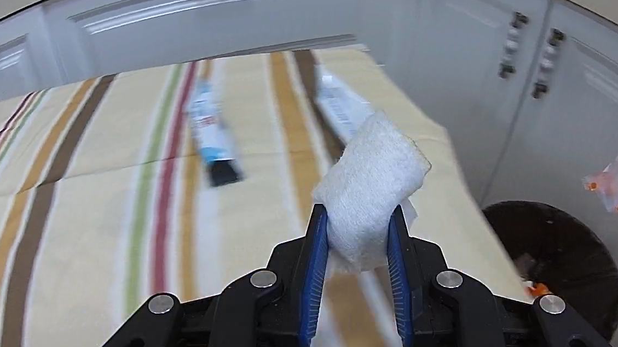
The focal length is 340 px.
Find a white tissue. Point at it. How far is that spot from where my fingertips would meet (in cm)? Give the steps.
Where the fingertips would meet: at (358, 221), depth: about 13.1 cm
White tissue: at (380, 168), depth: about 11.8 cm
Forward = object depth - fingertip depth = 11.8 - 13.1 = -1.3 cm
Right of the fingertips: about 0.8 cm
Down from the fingertips: about -2.3 cm
Straight-line distance = sqrt(forward^2 + right^2 + down^2) = sqrt((-1.3)^2 + 0.8^2 + (-2.3)^2) = 2.8 cm
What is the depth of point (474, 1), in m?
0.568
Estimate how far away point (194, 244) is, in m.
0.195
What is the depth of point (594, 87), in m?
0.396
